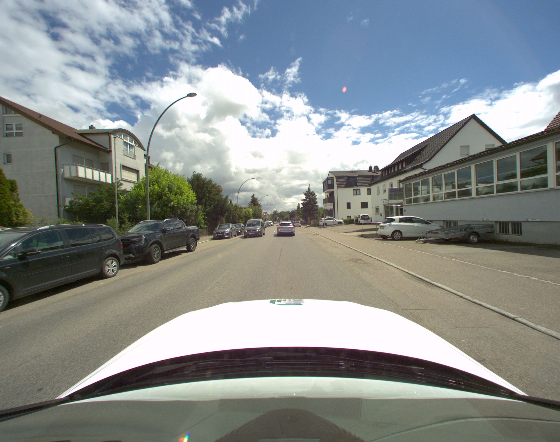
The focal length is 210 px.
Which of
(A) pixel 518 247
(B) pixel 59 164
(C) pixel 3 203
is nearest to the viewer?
(A) pixel 518 247

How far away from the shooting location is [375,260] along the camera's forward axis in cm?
775

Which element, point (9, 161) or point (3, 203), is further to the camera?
point (9, 161)

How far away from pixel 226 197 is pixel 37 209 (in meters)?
16.6

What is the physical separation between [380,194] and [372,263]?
30.7 meters

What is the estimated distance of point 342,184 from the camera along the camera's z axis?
145 feet

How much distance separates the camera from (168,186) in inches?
732

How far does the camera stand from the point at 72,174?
18357 millimetres

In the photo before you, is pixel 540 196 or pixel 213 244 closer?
pixel 540 196

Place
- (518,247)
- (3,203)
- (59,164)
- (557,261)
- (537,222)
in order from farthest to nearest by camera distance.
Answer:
(59,164) → (3,203) → (537,222) → (518,247) → (557,261)

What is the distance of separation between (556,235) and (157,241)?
642 inches

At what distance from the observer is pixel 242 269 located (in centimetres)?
658

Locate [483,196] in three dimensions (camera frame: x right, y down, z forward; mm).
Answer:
(10857, -1226, 11391)

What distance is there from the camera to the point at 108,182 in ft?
71.1

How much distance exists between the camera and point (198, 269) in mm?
6806

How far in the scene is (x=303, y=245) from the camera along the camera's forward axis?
13111 mm

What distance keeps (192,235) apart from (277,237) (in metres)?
8.95

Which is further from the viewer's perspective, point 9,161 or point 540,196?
point 9,161

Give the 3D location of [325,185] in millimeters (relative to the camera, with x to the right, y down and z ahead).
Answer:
(9758, -7945, 49733)

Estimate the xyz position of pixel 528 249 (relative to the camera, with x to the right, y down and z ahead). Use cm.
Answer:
(935, 111, 800)

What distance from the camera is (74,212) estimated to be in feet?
57.3

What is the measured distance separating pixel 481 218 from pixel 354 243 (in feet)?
22.6

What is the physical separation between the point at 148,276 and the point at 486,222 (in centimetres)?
1595
